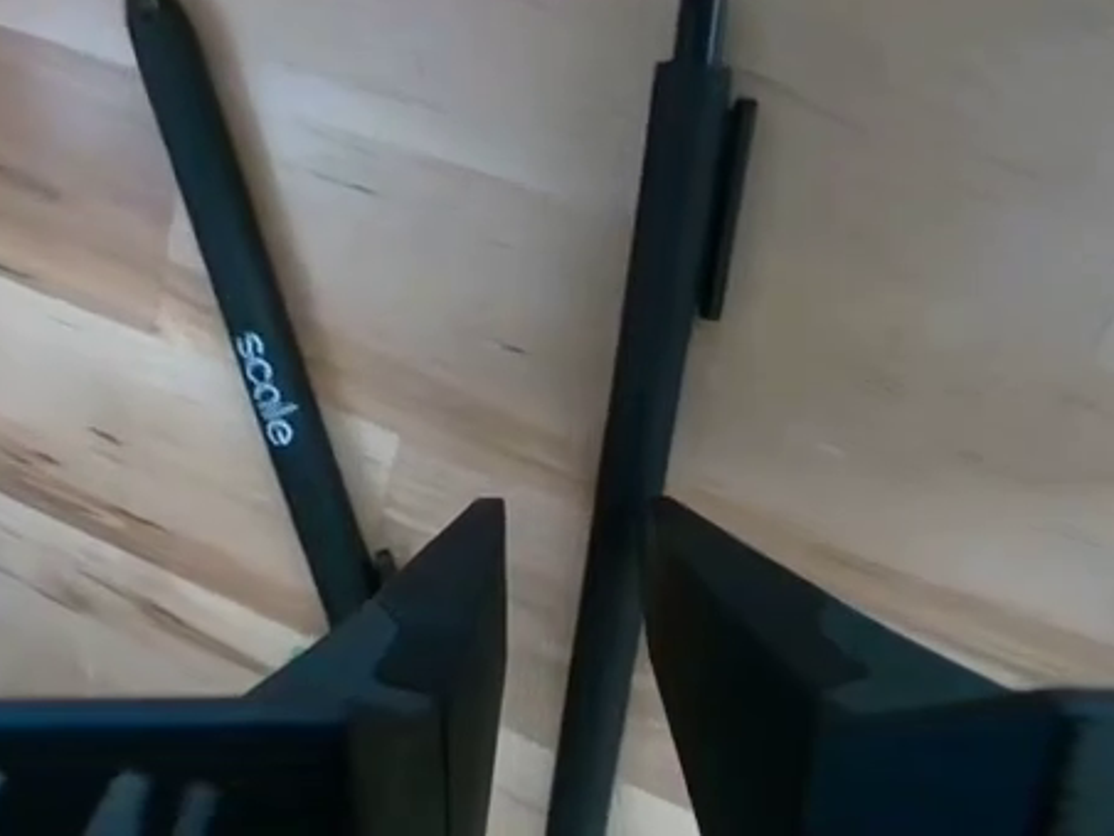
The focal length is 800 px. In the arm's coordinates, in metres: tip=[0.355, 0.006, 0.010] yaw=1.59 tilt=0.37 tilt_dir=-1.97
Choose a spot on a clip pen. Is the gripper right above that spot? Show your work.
Clip pen: at (656, 319)
Spot straight below the gripper: (602, 499)
Offset right in the image ≈ 0.007 m
Offset up in the image ≈ 0.027 m
Image right, in the arm's axes = (cos(yaw), sin(yaw)) = (cos(1.59), sin(1.59)) = (-0.019, 1.000)
Image up, in the arm's axes = (-sin(yaw), cos(yaw)) = (-1.000, -0.019)
Move = offset right · image right + offset up · image up = 0.007 · (-0.019, 1.000) + 0.027 · (-1.000, -0.019) = (-0.027, 0.006) m
Target = tip + move = (0.355, 0.006) + (-0.027, 0.006) = (0.328, 0.012) m
Distance to move = √((-0.027)² + 0.006²) = 0.028 m
Lined up (within 0.02 m)? 0.028 ≥ 0.02, so no
